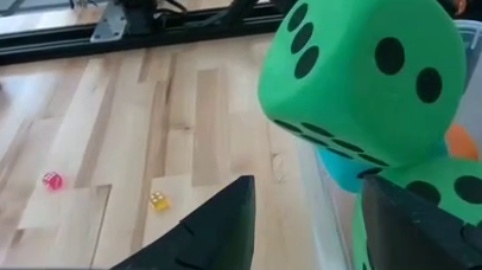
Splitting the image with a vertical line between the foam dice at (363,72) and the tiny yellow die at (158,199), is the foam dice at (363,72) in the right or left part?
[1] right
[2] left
1

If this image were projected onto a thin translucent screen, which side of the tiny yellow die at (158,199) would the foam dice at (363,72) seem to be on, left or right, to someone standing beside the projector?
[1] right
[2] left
1

